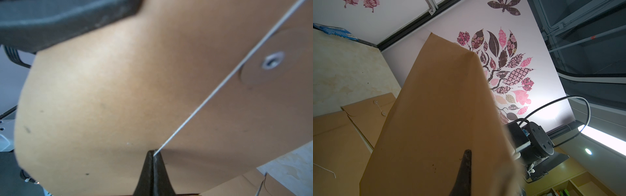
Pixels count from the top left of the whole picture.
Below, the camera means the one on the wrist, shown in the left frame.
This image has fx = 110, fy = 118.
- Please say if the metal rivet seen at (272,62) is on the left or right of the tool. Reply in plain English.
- Right, as far as I can tell.
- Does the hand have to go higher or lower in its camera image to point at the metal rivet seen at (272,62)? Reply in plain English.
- Up, in the camera frame.
